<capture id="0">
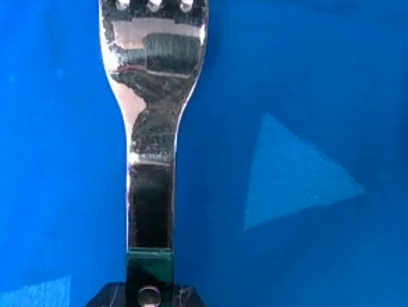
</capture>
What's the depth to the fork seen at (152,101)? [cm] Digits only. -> 12.5
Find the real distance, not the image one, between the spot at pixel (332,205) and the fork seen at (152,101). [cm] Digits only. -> 5.9
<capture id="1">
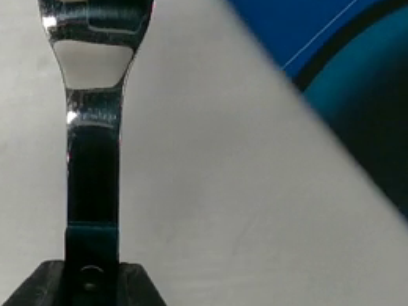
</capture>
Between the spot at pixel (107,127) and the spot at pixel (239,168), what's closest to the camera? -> spot at pixel (107,127)
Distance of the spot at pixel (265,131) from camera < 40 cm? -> Yes
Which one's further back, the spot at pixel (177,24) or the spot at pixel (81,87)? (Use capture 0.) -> spot at pixel (81,87)
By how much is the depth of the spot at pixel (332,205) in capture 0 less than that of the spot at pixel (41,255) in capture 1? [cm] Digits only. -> 8.9
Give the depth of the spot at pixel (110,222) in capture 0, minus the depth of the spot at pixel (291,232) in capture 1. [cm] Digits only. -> -9.5
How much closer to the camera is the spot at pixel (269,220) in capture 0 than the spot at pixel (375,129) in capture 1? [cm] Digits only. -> 9.4
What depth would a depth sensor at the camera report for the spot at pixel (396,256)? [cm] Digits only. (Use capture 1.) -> 25.5
